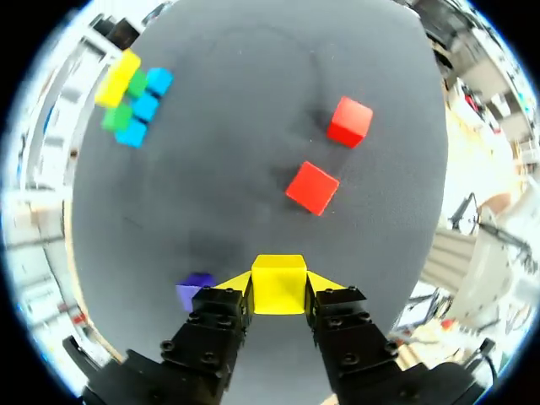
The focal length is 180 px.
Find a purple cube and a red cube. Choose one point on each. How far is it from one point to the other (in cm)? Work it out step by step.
Purple cube: pixel (188, 287), depth ≈ 13.9 cm
Red cube: pixel (312, 189), depth ≈ 12.6 cm
Gap in the image plane ≈ 14.0 cm
Depth gap = 13.9 - 12.6 = 1.3 cm
Total distance = √(gap in the image plane² + depth gap²) = √(14.0² + 1.3²) = 14.1 cm
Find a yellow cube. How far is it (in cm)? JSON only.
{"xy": [278, 274], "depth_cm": 9.5}
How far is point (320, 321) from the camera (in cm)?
6.1
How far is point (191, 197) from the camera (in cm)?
16.6
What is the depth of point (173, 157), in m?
0.167
